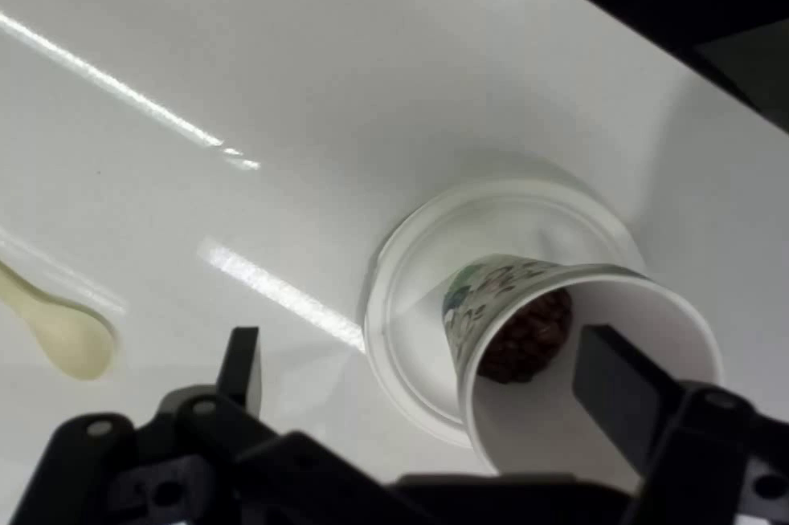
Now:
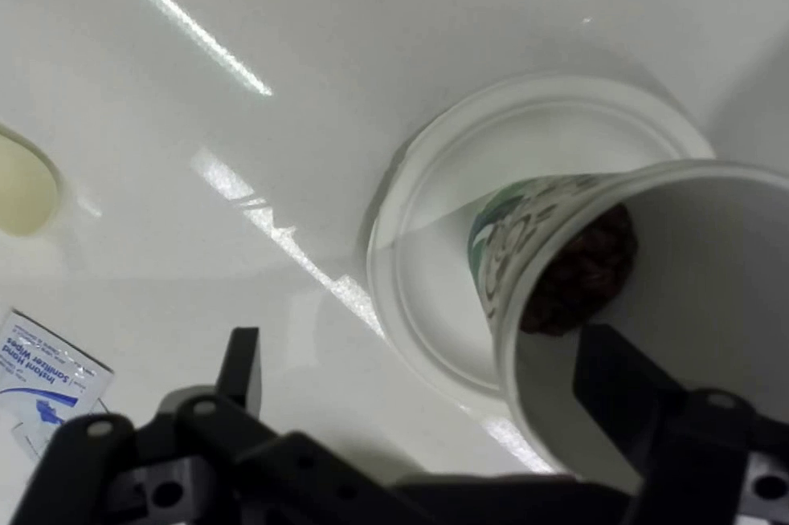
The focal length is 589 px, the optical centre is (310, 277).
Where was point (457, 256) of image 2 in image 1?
[434, 322]
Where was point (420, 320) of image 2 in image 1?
[419, 385]
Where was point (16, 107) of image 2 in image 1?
[70, 281]
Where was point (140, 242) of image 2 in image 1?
[183, 365]
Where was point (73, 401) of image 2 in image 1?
hidden
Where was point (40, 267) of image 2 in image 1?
[108, 401]
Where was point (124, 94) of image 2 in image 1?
[151, 256]
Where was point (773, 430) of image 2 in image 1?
on the gripper
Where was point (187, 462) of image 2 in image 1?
on the gripper
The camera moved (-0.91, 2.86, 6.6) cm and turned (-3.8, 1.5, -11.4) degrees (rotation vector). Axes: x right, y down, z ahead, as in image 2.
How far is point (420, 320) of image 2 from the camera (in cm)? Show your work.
In image 1: (419, 385)
Lens distortion: small
Without the rotation = (419, 385) rotated by (3.8, -1.5, 11.4) degrees = (383, 362)
Disparity in y = 362 - 320 = 42 px
Pixels from centre = 362 - 277 = 85 px
Depth = (focal length * move down - pixels from centre * move ahead) / disparity = (589 * 2.86 - 85 * 6.6) / 42 = (1684.54 - 561) / 42 = 1123.54 / 42 = 26.8 cm
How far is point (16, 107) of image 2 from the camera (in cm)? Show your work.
In image 1: (70, 281)
Lens distortion: small
Without the rotation = (70, 281) rotated by (3.8, -1.5, 11.4) degrees = (59, 192)
Disparity in y = 192 - 107 = 85 px
Pixels from centre = 192 - 277 = -85 px
Depth = (focal length * move down - pixels from centre * move ahead) / disparity = (589 * 2.86 - (-85) * 6.6) / 85 = (1684.54 - (-561)) / 85 = 2245.54 / 85 = 26.4 cm
